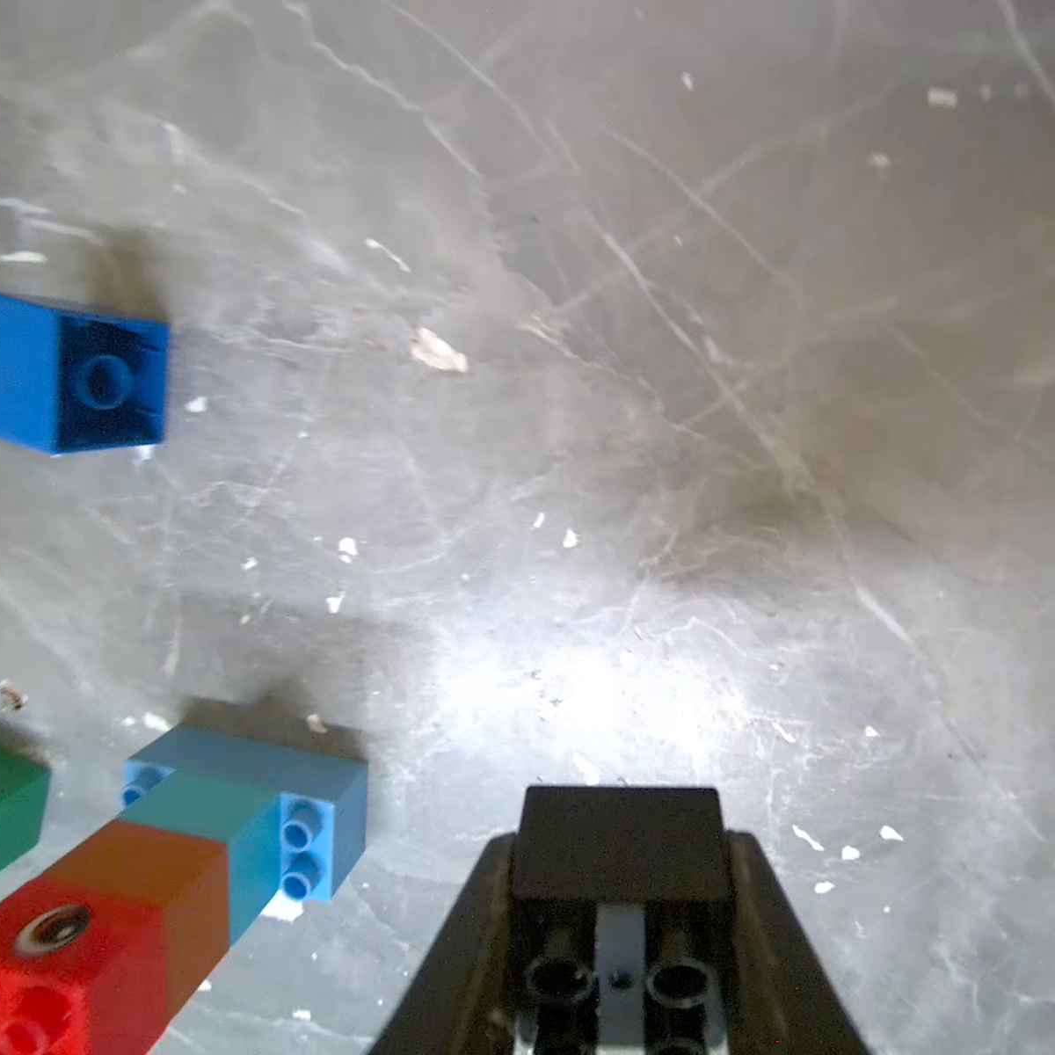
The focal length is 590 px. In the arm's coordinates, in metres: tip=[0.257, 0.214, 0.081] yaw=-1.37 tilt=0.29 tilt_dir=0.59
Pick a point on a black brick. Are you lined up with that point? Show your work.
Black brick: pixel (621, 823)
Spot straight below the gripper: (614, 869)
Offset right in the picture ≈ 0.002 m
Offset up in the picture ≈ 0.013 m
Picture right, in the arm's axes = (cos(yaw), sin(yaw)) = (cos(-1.37), sin(-1.37)) = (0.199, -0.980)
Picture up, in the arm's axes = (-sin(yaw), cos(yaw)) = (0.980, 0.199)
Move = offset right * picture right + offset up * picture up = 0.002 * (0.199, -0.980) + 0.013 * (0.980, 0.199) = (0.013, 0.001) m
Goal = tip + move = (0.257, 0.214) + (0.013, 0.001) = (0.270, 0.215) m
Length of the move = sqrt(0.013^2 + 0.001^2) = 0.013 m
Lined up (within 0.02 m)? 0.013 < 0.02, so yes
